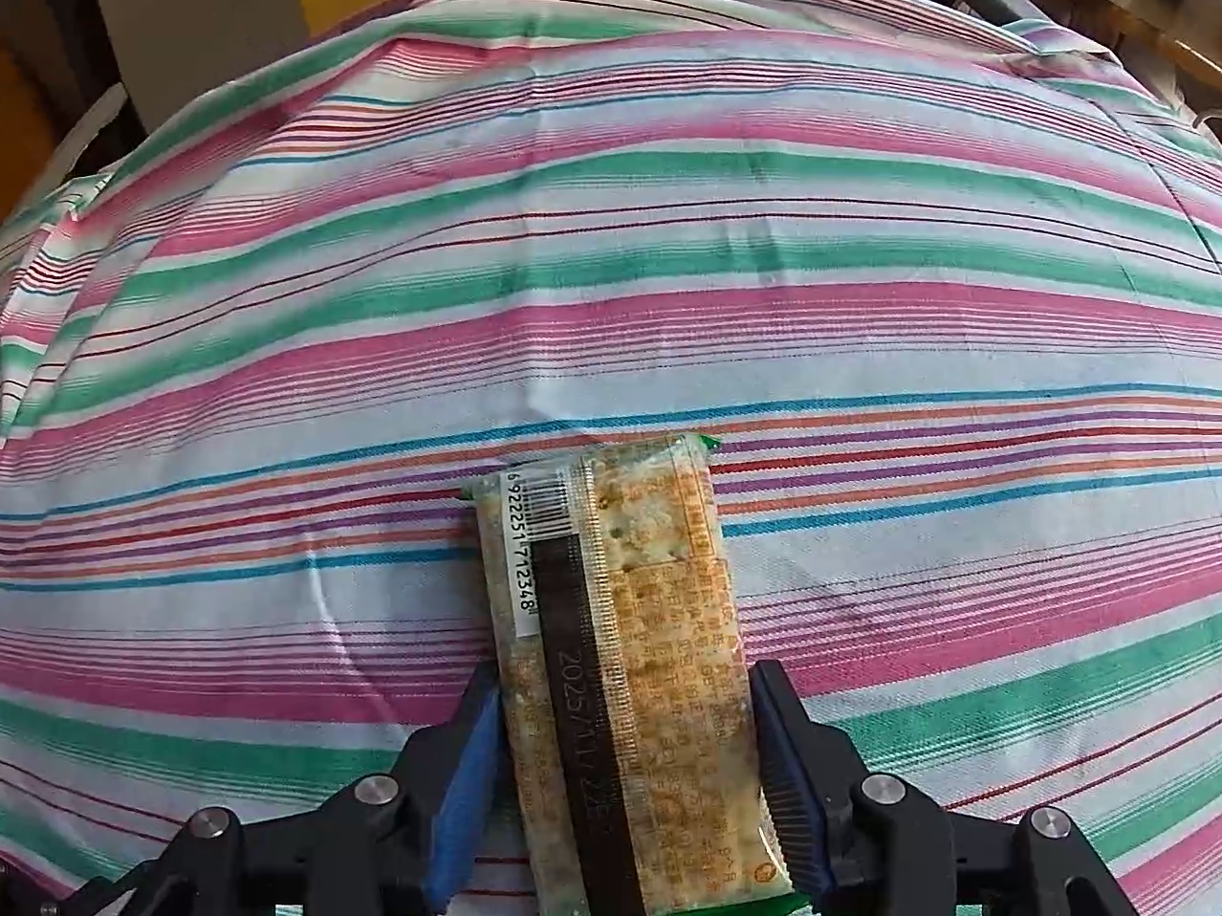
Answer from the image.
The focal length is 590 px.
open gripper how much for the cracker packet, in mm? About 47mm
